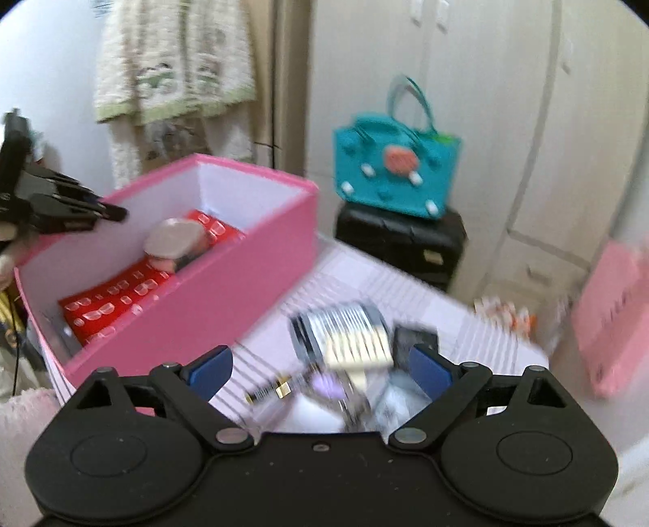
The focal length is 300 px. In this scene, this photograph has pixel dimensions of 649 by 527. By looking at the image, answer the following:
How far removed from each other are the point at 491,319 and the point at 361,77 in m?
0.905

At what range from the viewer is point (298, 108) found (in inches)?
41.76

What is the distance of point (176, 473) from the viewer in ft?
0.138

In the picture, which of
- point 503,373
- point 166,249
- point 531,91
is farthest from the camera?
point 531,91

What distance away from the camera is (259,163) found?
1219 mm

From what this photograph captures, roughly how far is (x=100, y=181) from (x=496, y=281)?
1818 mm

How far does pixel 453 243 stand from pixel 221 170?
586mm

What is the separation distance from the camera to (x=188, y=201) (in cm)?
40.0

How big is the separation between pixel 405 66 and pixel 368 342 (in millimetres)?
795

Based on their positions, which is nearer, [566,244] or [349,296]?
[349,296]

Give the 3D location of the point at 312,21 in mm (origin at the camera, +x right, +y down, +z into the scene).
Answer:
(-27, -805, 677)

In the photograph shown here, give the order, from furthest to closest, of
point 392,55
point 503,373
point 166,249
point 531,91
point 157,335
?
1. point 392,55
2. point 531,91
3. point 166,249
4. point 503,373
5. point 157,335

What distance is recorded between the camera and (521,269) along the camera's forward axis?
2.802 feet

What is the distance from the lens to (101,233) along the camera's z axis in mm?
287

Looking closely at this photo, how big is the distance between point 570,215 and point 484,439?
978 mm

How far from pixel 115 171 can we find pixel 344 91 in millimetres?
792

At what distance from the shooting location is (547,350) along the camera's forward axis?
30.20 inches

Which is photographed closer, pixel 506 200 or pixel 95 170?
pixel 506 200

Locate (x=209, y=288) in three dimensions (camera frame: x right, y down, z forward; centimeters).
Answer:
(-8.3, 0.5, 21.5)

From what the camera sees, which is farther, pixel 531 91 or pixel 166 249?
pixel 531 91

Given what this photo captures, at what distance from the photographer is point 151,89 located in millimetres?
676

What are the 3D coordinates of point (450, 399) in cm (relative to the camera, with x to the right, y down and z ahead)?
(3.4, 3.1, 6.9)

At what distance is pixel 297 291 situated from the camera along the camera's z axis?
345 mm
